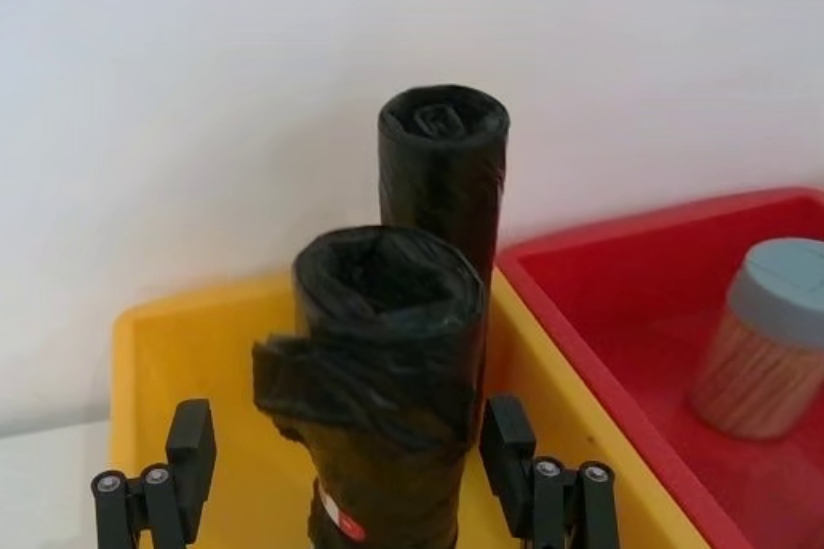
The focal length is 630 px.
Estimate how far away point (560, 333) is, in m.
0.286
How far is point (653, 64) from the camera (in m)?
0.305
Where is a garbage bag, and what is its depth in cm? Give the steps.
Pixel: (442, 133)
Opposite edges: (379, 177), (503, 188)
Apparent size = √((503 − 379)² + (188 − 177)²) = 124 px
Physical size ≈ 4.4 cm
Distance from the camera = focal length × physical size / apparent size = 630 × 4.4 / 124 = 22.4 cm
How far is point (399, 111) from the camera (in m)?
0.228
